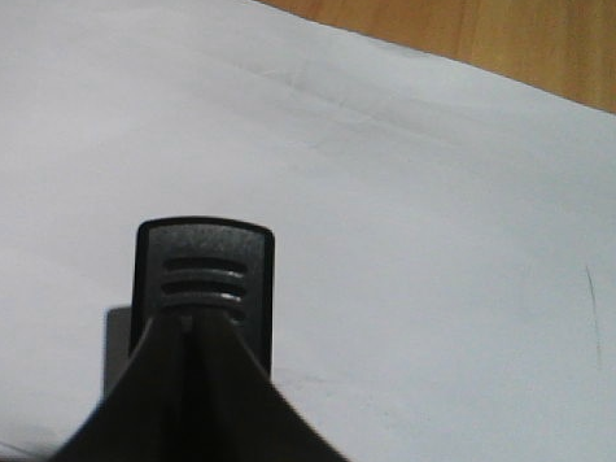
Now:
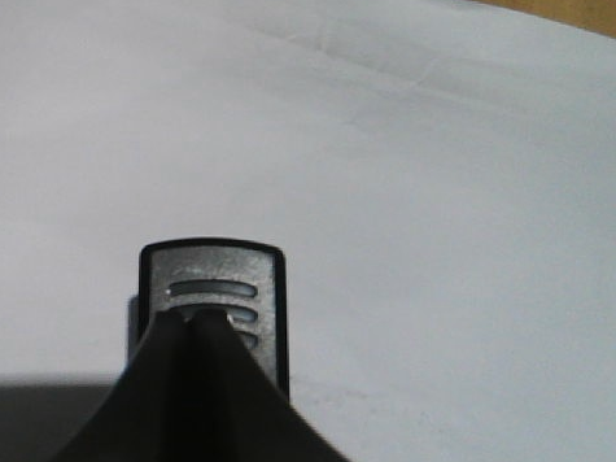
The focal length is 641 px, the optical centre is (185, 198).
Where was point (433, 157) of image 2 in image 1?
[385, 180]
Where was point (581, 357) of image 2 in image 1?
[507, 351]
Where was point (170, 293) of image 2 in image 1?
[166, 269]
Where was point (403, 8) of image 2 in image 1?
[362, 54]
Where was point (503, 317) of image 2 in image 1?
[441, 316]
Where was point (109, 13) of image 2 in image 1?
[107, 44]
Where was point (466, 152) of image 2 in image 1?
[412, 177]
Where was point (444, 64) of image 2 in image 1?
[395, 103]
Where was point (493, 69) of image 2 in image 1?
[437, 109]
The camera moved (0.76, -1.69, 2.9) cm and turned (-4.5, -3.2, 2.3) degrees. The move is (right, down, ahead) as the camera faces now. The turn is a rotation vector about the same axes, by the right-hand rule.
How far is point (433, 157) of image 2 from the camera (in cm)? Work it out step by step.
Match in image 1: (385, 180)
Lens distortion: small
With the camera's turn undone = (385, 180) rotated by (4.5, 3.2, -2.3) degrees = (424, 120)
Shift in y = 120 - 157 = -37 px
Pixels from centre = 120 - 198 = -78 px
Depth = (focal length * move down - pixels from centre * move ahead) / shift = (641 * (-1.69) - (-78) * 2.9) / (-37) = (-1083.29 - (-226.2)) / (-37) = -857.09 / (-37) = 23.2 cm
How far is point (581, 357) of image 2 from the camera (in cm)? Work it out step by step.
Match in image 1: (507, 351)
Lens distortion: small
With the camera's turn undone = (507, 351) rotated by (4.5, 3.2, -2.3) degrees = (553, 289)
Shift in y = 289 - 357 = -68 px
Pixels from centre = 289 - 198 = 91 px
Depth = (focal length * move down - pixels from centre * move ahead) / shift = (641 * (-1.69) - 91 * 2.9) / (-68) = (-1083.29 - 263.9) / (-68) = -1347.19 / (-68) = 19.8 cm
